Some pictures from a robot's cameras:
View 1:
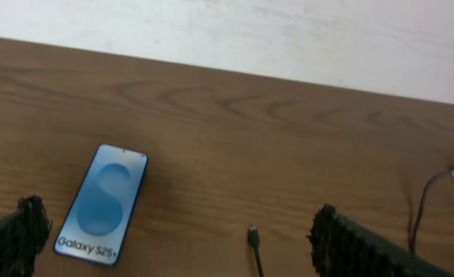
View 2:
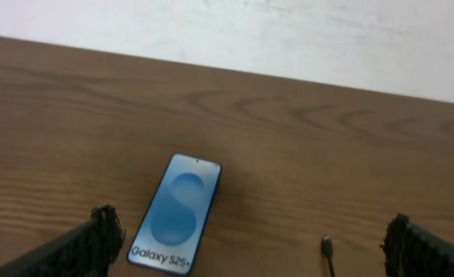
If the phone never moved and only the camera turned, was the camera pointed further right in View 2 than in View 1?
No.

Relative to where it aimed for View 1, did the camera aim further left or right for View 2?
Left.

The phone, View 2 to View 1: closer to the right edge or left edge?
Left edge.

